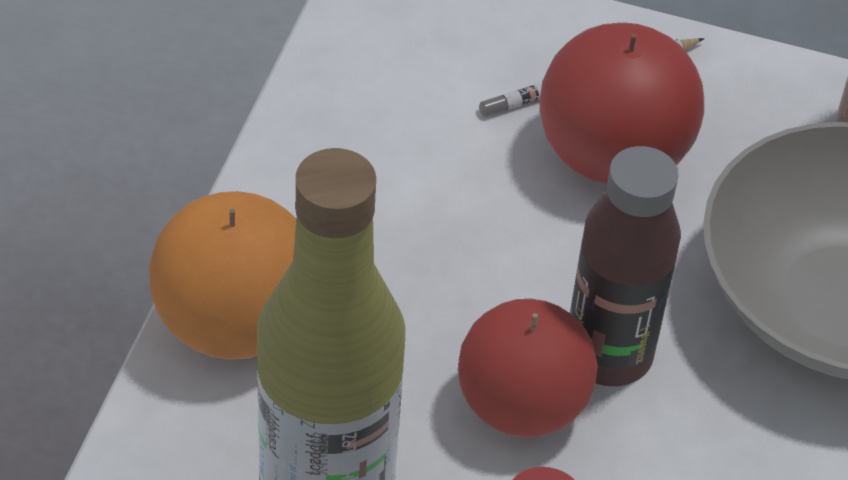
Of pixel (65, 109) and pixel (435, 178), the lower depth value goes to pixel (435, 178).
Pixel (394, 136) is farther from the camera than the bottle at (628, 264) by 17 cm.
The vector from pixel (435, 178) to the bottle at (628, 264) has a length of 18 cm.
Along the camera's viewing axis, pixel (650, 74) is 105 cm out.
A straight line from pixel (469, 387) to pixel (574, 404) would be 5 cm long.
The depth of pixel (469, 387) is 98 cm.
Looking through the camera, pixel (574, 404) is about 97 cm away.
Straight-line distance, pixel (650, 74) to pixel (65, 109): 108 cm.
